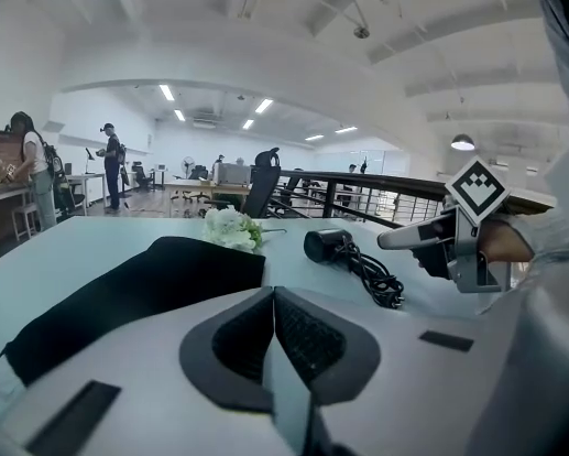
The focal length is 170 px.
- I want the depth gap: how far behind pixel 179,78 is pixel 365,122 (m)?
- 1.34 m behind.
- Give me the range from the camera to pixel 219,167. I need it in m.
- It's about 1.75 m away.
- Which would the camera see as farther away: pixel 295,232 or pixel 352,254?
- Pixel 295,232 is further away.
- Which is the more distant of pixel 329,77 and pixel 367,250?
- Probably pixel 329,77.
